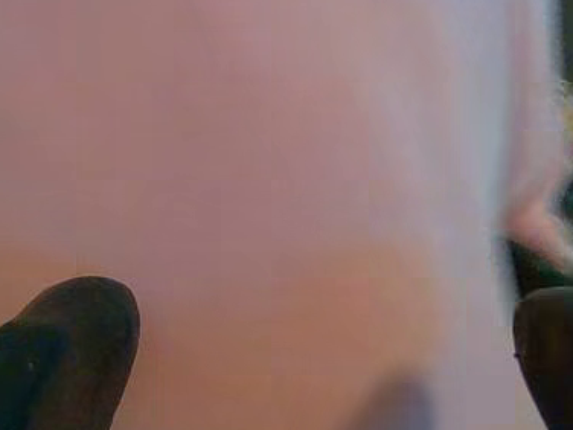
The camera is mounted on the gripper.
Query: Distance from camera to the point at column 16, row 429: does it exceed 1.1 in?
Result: Yes.
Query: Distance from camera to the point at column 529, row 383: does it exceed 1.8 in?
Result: Yes.
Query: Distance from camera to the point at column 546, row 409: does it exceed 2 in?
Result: Yes.
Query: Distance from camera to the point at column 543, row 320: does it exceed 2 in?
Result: Yes.
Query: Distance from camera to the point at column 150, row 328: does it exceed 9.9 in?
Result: No.
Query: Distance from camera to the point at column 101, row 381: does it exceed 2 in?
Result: Yes.
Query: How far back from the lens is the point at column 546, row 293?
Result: Approximately 4.0 in.
